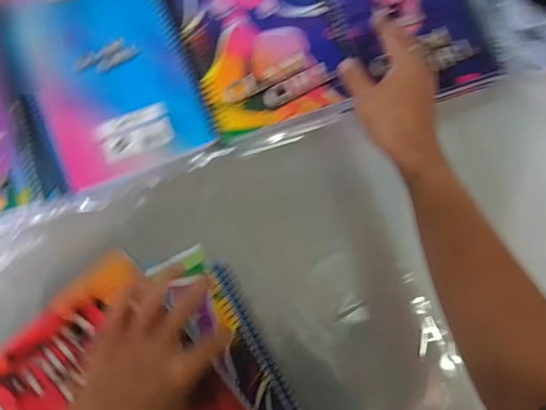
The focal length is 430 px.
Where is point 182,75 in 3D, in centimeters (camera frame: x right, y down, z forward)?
(-9.4, -13.3, 42.8)

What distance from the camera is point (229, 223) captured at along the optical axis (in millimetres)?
453

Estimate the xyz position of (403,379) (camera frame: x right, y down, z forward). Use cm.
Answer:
(14.1, 18.9, 48.7)

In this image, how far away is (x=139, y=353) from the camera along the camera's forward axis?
11.77 inches

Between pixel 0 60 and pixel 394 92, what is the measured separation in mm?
368

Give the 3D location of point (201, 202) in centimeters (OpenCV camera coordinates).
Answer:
(-7.4, -0.3, 43.7)

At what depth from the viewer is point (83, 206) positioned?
0.406 metres

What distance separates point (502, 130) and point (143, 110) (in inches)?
15.79

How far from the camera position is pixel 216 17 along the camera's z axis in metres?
0.434

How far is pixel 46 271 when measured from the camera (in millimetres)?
408

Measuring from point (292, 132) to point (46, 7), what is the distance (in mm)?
277

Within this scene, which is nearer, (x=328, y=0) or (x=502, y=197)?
(x=328, y=0)

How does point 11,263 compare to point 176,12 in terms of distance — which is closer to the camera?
point 11,263

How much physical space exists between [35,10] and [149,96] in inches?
5.54

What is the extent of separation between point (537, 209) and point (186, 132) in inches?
15.98

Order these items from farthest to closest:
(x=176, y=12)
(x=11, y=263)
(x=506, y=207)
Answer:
(x=506, y=207), (x=176, y=12), (x=11, y=263)

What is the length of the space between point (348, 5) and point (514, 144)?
24.7 cm

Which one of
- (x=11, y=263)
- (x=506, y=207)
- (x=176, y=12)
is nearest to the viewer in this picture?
(x=11, y=263)

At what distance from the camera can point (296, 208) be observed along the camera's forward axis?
18.58 inches

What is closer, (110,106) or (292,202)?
(110,106)

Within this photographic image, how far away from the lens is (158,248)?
0.444 metres

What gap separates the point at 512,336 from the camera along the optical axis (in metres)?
0.307

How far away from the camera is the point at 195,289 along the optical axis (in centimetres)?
32.6
